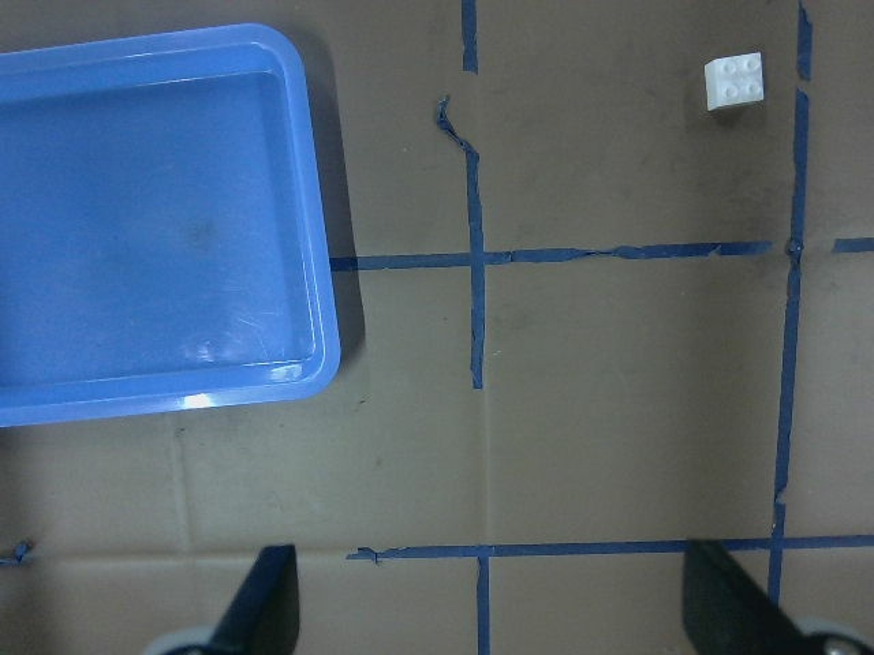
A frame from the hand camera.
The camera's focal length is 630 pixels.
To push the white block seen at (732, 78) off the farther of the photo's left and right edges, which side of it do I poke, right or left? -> right
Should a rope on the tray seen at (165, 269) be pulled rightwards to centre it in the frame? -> yes
